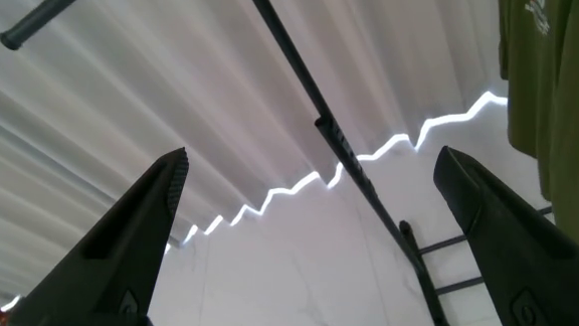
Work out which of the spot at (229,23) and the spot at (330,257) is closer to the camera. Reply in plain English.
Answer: It looks like the spot at (229,23) is nearer.
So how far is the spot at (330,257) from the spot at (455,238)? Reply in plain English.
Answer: roughly 1.5 feet
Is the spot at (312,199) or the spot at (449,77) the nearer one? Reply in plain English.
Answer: the spot at (449,77)
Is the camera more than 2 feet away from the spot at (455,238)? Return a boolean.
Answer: true
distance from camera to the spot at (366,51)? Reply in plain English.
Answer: Looks like 3.8 feet.
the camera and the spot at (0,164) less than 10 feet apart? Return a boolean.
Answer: true
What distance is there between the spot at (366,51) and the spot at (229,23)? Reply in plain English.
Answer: Around 1.6 feet.
